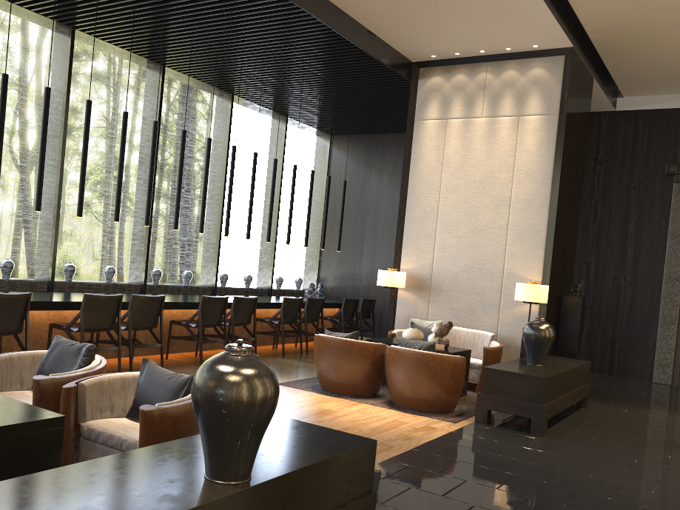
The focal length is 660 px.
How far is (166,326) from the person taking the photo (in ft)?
27.0

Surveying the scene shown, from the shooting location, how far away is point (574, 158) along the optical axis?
8.47m

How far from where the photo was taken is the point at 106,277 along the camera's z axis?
892 centimetres

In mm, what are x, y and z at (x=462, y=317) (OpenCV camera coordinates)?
(1581, 816, 8471)

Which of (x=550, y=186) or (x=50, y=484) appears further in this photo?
(x=550, y=186)

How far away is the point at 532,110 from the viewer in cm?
818

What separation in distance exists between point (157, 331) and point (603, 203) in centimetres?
713

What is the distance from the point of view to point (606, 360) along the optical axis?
1033 centimetres

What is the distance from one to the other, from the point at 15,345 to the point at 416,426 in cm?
405

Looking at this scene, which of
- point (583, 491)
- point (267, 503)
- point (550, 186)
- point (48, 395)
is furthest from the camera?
point (550, 186)

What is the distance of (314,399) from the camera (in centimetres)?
632

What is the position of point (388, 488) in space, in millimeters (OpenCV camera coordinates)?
(293, 1404, 3880)

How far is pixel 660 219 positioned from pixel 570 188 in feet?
8.56

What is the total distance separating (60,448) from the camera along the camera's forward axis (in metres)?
2.90

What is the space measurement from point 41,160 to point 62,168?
5.22 feet

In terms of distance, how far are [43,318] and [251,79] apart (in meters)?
4.78

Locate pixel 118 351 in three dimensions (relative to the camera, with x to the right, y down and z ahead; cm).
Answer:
(-225, 98, 659)

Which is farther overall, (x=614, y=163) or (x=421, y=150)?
(x=614, y=163)

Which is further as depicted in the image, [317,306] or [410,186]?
[317,306]

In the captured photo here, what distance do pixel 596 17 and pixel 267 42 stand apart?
12.5ft

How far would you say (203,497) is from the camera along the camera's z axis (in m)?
2.08

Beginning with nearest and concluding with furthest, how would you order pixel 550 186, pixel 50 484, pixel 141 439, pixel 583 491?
pixel 50 484 → pixel 141 439 → pixel 583 491 → pixel 550 186

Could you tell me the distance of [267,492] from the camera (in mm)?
2308
